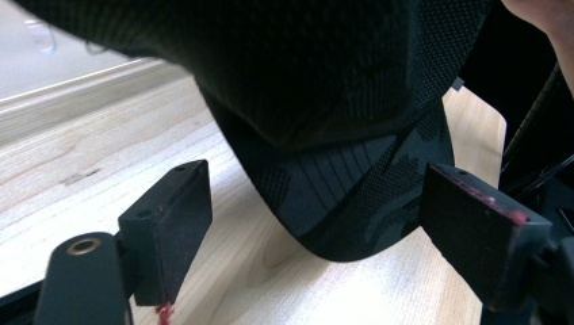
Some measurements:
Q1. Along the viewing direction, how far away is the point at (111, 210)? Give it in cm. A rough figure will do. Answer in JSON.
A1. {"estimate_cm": 19}

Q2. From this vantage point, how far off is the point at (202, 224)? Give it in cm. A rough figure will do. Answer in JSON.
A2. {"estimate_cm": 9}

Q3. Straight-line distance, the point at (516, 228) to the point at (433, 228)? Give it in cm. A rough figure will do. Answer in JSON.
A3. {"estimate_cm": 3}

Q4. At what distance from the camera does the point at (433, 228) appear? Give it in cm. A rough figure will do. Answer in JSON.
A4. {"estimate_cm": 9}

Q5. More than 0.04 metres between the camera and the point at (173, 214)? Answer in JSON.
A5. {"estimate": true}

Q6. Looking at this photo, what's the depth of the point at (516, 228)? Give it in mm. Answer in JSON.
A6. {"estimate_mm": 62}

